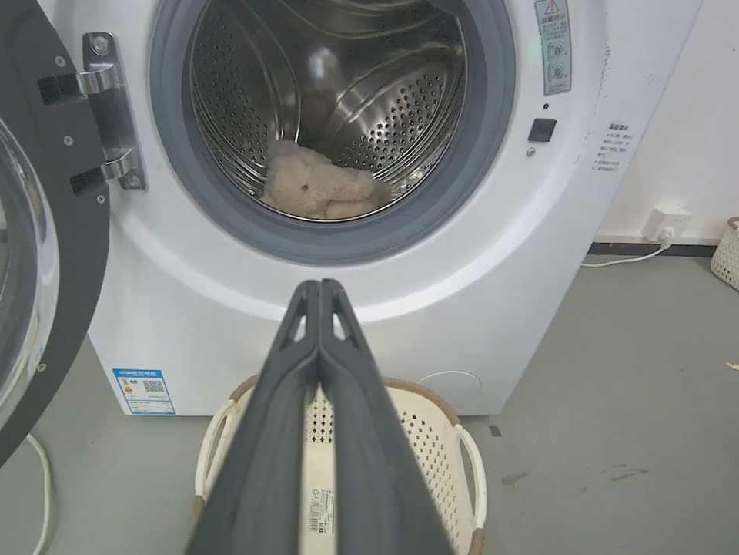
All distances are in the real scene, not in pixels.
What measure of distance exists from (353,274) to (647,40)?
351 mm

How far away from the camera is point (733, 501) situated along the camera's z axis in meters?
0.594

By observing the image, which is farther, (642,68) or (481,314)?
(481,314)

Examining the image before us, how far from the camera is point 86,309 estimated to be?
0.322 meters

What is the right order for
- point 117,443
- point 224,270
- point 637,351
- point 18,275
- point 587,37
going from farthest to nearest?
point 637,351 > point 117,443 > point 224,270 > point 587,37 > point 18,275

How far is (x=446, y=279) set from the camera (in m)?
0.472

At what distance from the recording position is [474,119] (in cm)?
37.5

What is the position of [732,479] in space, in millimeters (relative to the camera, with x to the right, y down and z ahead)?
(582, 323, 625)

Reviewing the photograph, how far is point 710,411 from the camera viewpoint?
0.736m

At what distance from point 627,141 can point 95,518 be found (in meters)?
0.771

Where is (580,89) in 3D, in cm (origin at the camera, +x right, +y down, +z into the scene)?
(19.5, -17.4, 35.6)

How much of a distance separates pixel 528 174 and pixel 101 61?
417 millimetres

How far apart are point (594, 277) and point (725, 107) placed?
51.0 centimetres

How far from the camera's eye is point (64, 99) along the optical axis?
0.258 m

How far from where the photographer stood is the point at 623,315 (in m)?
0.943

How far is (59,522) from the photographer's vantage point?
45.0cm

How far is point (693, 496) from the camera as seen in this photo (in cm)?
59.5

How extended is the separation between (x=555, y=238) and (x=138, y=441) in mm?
649

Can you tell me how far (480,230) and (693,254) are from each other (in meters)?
1.163

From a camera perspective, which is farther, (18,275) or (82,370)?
(82,370)

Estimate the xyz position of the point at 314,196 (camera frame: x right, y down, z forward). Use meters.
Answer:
(-0.082, -0.118, 0.548)

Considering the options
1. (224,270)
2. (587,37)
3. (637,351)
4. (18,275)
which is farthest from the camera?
(637,351)

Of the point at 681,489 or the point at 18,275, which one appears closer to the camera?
the point at 18,275
